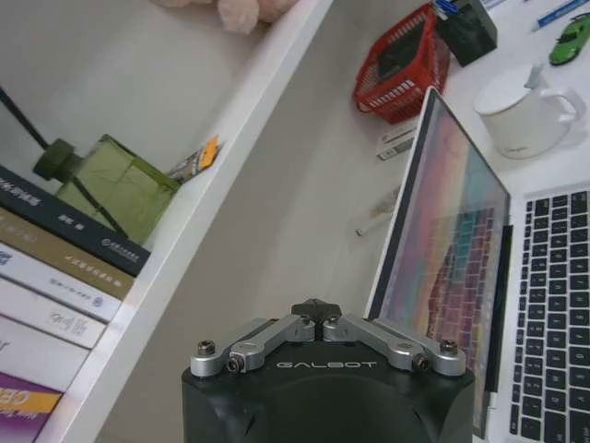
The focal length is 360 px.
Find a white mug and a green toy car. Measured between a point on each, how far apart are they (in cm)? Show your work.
White mug: pixel (525, 111), depth ≈ 45.6 cm
Green toy car: pixel (572, 39), depth ≈ 55.4 cm
Offset in the image plane ≈ 19.4 cm
Depth offset = 55.4 − 45.6 = 9.8 cm
Distance = √(offset in the image plane² + depth offset²) = √(19.4² + 9.8²) = 21.7 cm
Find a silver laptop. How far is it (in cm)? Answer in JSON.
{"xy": [452, 240], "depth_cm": 35.9}
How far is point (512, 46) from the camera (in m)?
0.678
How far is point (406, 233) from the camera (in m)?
0.311
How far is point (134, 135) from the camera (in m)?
0.505
